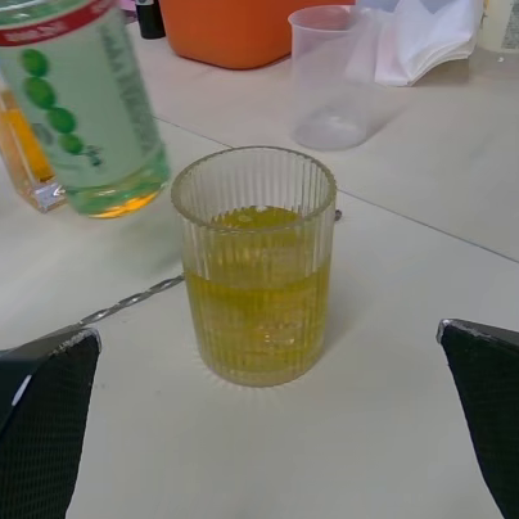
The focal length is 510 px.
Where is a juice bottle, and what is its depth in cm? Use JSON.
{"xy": [63, 54], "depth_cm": 21.9}
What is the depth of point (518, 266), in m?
0.30
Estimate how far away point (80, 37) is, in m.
0.22
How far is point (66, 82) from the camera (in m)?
0.23
